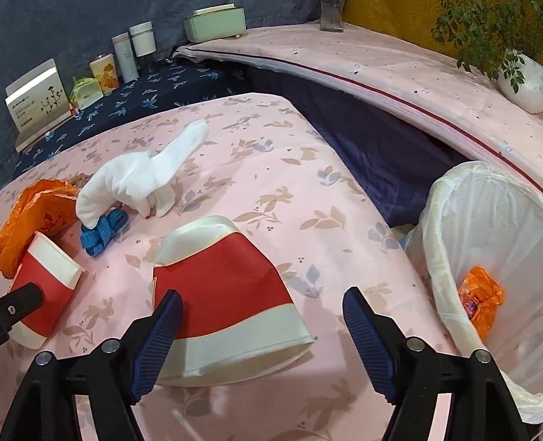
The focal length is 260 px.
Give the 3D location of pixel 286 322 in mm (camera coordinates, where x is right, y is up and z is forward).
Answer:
(7, -44, 105)

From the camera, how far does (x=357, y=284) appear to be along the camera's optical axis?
0.153 meters

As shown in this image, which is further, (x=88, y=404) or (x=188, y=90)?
(x=188, y=90)

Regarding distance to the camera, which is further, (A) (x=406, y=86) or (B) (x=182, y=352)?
(A) (x=406, y=86)

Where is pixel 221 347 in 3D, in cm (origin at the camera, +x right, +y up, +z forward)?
(-2.1, -5.4, 10.0)

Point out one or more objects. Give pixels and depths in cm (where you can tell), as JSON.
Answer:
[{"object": "orange wrapper", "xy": [479, 301], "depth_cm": 27.3}, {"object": "blue ribbon", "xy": [103, 233], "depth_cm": 17.9}, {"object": "white-lined bin", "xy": [512, 281]}, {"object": "white sock", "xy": [145, 176], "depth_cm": 15.7}, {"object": "potted plant", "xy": [524, 81]}]

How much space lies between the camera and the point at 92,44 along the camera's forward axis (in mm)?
554

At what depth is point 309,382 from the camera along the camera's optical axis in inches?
4.61

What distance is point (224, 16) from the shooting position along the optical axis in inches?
24.64

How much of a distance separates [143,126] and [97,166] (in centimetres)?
9.6

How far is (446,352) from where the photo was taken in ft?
0.369

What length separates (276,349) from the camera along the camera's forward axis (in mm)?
98

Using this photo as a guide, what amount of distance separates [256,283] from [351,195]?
4.86 inches

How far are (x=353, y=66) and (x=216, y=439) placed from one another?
0.463 metres

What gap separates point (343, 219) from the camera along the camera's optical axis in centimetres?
18.7

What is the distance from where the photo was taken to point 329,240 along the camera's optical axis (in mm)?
177

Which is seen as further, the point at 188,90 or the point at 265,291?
the point at 188,90

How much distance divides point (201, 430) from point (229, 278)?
8.7 centimetres
